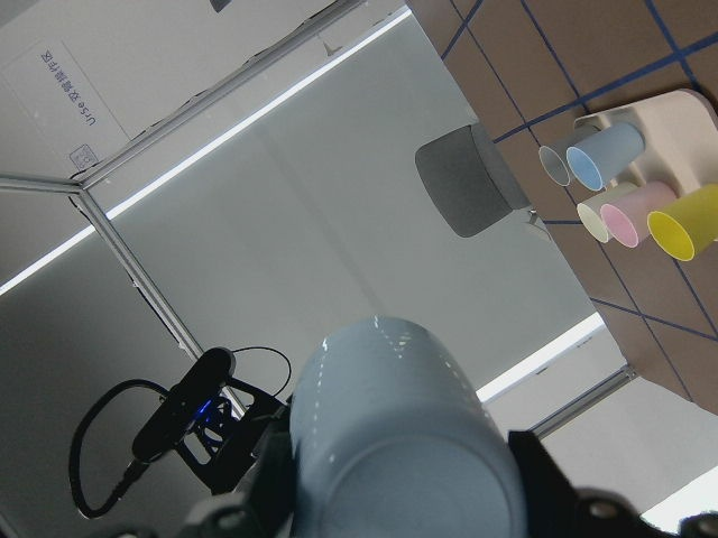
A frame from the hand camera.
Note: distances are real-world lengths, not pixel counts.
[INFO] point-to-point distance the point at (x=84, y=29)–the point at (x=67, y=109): 0.37 metres
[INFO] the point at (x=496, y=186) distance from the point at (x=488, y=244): 0.38 metres
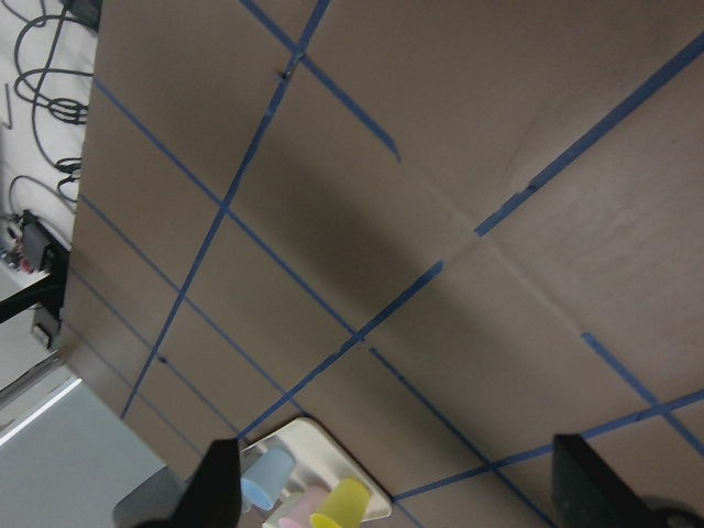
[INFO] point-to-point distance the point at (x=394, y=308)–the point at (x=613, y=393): 0.24 metres
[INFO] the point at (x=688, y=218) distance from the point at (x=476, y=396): 0.31 metres
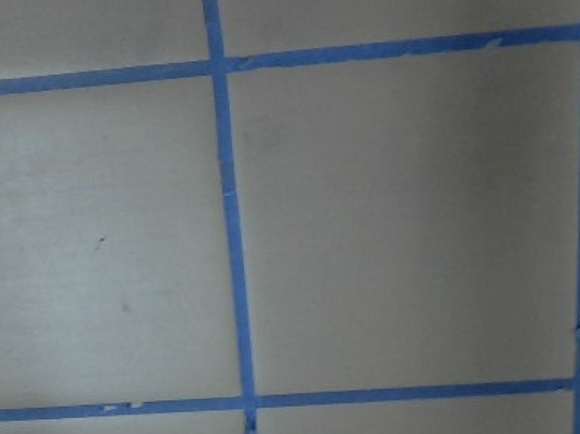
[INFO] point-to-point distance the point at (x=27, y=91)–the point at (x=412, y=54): 0.26 metres
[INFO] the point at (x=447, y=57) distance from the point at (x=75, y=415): 0.37 metres
